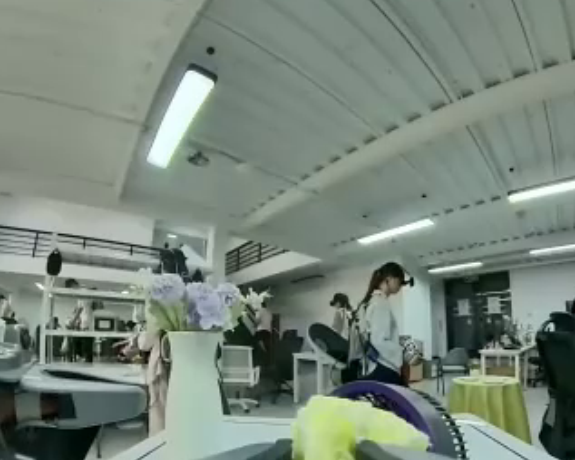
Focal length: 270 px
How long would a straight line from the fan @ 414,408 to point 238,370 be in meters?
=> 3.50m
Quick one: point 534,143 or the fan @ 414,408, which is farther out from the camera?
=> Point 534,143
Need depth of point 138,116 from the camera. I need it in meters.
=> 2.28m
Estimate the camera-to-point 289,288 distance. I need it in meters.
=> 5.40m
